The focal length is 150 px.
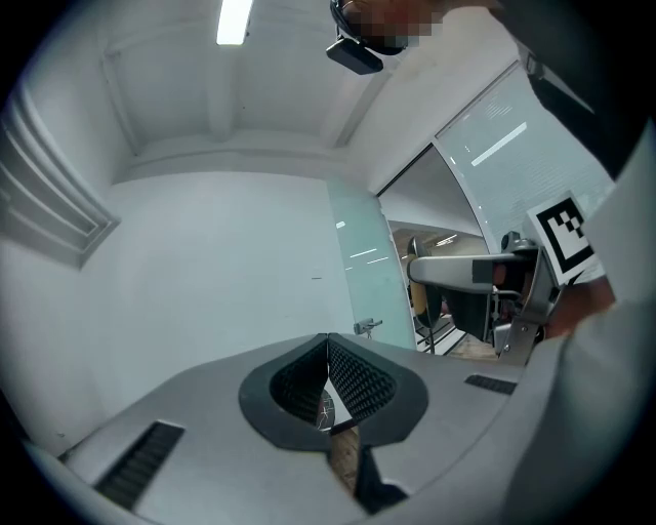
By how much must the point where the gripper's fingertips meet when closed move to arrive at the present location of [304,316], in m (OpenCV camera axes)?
(-0.180, 0.372, 1.049)

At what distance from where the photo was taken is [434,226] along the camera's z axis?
7.843 ft

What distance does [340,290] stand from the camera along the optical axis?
1330mm

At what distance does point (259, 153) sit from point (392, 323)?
2.42m

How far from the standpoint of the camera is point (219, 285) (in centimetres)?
97.3

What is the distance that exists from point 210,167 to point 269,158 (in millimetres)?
671

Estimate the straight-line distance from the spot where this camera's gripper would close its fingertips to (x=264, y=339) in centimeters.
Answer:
112.5

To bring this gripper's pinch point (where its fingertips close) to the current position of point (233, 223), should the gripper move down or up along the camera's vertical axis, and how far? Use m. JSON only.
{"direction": "up", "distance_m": 0.364}

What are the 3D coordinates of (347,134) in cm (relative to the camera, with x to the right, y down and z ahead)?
(31.9, -193.9, 195.9)

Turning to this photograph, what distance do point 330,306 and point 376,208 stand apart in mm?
1277

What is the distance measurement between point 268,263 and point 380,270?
1102 mm

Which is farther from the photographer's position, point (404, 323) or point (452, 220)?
point (452, 220)

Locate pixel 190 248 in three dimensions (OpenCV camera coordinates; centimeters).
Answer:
(-102.3, -9.9, 93.4)

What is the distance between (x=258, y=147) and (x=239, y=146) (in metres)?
0.23

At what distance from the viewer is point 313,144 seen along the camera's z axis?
182.1 centimetres

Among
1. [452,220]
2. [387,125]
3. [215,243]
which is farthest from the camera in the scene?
[452,220]

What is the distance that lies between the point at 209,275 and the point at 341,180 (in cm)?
162.6

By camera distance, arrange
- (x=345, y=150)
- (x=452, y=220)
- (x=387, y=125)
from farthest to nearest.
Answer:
(x=452, y=220), (x=345, y=150), (x=387, y=125)

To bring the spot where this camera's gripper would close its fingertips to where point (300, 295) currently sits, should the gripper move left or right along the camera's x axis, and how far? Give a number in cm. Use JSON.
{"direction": "left", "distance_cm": 21.4}

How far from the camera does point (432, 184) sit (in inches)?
68.34

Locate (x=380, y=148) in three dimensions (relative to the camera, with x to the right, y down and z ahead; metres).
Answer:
(0.699, -1.482, 1.690)

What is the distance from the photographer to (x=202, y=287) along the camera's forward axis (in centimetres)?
91.9

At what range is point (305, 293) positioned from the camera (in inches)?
47.51

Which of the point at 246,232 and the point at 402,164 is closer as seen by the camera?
the point at 246,232

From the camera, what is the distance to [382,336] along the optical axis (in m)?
1.38

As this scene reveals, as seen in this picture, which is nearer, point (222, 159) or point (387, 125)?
point (222, 159)

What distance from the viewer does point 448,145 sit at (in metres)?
0.95
